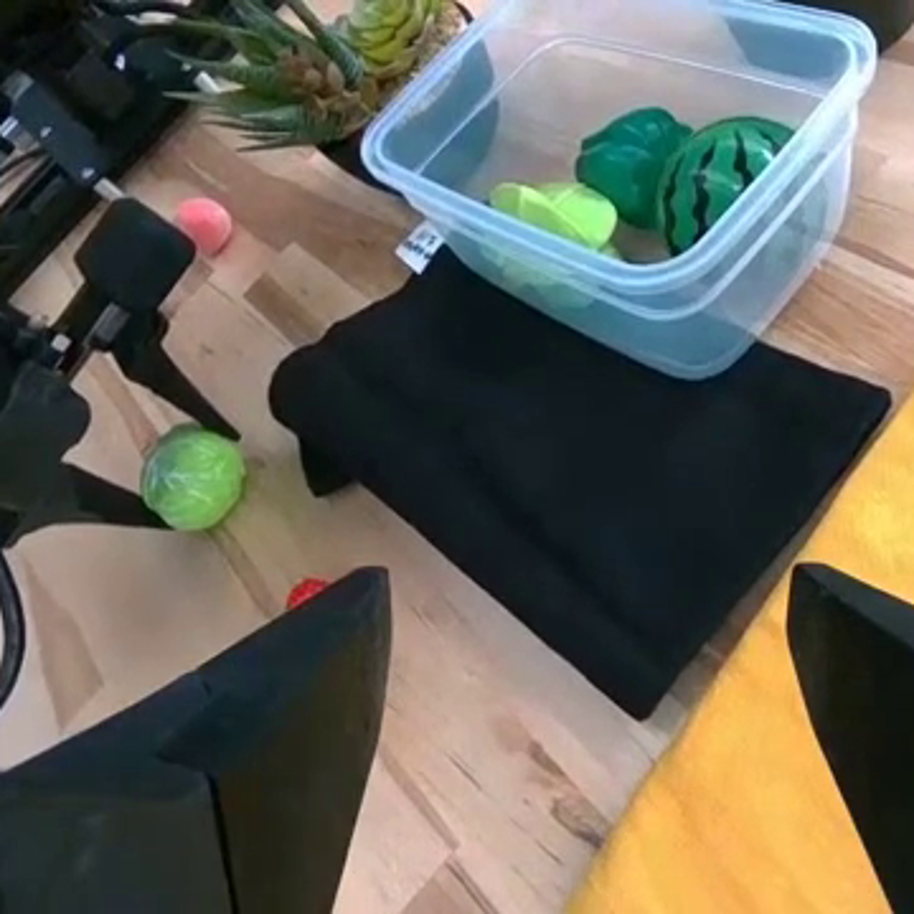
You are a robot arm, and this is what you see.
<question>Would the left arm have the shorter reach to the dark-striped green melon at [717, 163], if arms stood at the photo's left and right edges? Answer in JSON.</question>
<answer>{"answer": "no"}</answer>
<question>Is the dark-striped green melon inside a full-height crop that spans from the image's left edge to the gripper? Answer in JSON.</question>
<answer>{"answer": "no"}</answer>
